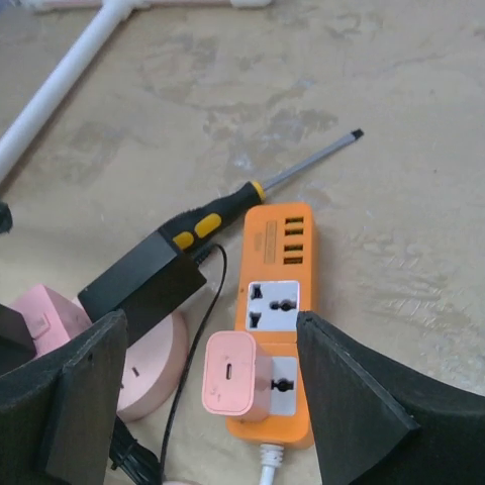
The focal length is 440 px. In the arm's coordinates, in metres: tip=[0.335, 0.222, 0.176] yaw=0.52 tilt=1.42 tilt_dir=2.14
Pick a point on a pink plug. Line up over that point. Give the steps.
Pink plug: pixel (236, 371)
Going straight down, the gripper lands at: (285, 414)
Error right in the image ≈ -0.015 m
Error up in the image ≈ 0.013 m
Image right, in the arm's axes = (cos(yaw), sin(yaw)) = (cos(0.52), sin(0.52)) = (0.868, 0.497)
Image up, in the arm's axes = (-sin(yaw), cos(yaw)) = (-0.497, 0.868)
Move = error right * image right + error up * image up = -0.015 * (0.868, 0.497) + 0.013 * (-0.497, 0.868) = (-0.019, 0.004) m
Target = tip + move = (0.335, 0.222) + (-0.019, 0.004) = (0.316, 0.226) m
Length of the move = sqrt((-0.019)^2 + 0.004^2) = 0.019 m
Lined up already (within 0.02 m)? 0.019 < 0.02, so yes
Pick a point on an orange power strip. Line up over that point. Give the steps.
Orange power strip: pixel (279, 237)
Going straight down, the gripper lands at: (285, 414)
Error right in the image ≈ 0.008 m
Error up in the image ≈ 0.115 m
Image right, in the arm's axes = (cos(yaw), sin(yaw)) = (cos(0.52), sin(0.52)) = (0.868, 0.497)
Image up, in the arm's axes = (-sin(yaw), cos(yaw)) = (-0.497, 0.868)
Move = error right * image right + error up * image up = 0.008 * (0.868, 0.497) + 0.115 * (-0.497, 0.868) = (-0.050, 0.104) m
Target = tip + move = (0.335, 0.222) + (-0.050, 0.104) = (0.285, 0.326) m
Length of the move = sqrt((-0.050)^2 + 0.104^2) = 0.115 m
Lined up already (within 0.02 m)? 0.115 >= 0.02, so no
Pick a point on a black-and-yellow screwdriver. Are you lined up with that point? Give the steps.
Black-and-yellow screwdriver: pixel (192, 227)
Going straight down, the gripper lands at: (285, 414)
Error right in the image ≈ -0.057 m
Error up in the image ≈ 0.141 m
Image right, in the arm's axes = (cos(yaw), sin(yaw)) = (cos(0.52), sin(0.52)) = (0.868, 0.497)
Image up, in the arm's axes = (-sin(yaw), cos(yaw)) = (-0.497, 0.868)
Move = error right * image right + error up * image up = -0.057 * (0.868, 0.497) + 0.141 * (-0.497, 0.868) = (-0.120, 0.094) m
Target = tip + move = (0.335, 0.222) + (-0.120, 0.094) = (0.215, 0.316) m
Length of the move = sqrt((-0.120)^2 + 0.094^2) = 0.152 m
Lined up (within 0.02 m)? 0.152 >= 0.02, so no
